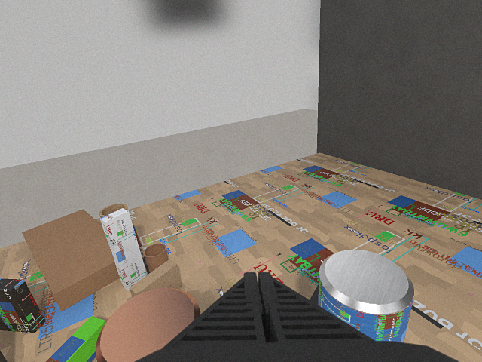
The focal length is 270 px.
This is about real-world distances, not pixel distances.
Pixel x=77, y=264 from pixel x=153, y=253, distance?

11cm

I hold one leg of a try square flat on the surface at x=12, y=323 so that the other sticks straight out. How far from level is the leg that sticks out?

0°

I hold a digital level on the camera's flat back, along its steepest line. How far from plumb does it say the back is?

23°

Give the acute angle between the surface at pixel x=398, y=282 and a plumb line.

90°

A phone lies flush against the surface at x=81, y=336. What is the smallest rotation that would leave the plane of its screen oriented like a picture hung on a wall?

90°

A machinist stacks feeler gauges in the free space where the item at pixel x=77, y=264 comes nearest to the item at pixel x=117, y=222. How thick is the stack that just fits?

2cm

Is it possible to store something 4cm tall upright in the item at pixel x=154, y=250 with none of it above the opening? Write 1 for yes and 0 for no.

0

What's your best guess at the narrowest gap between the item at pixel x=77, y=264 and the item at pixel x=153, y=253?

2cm

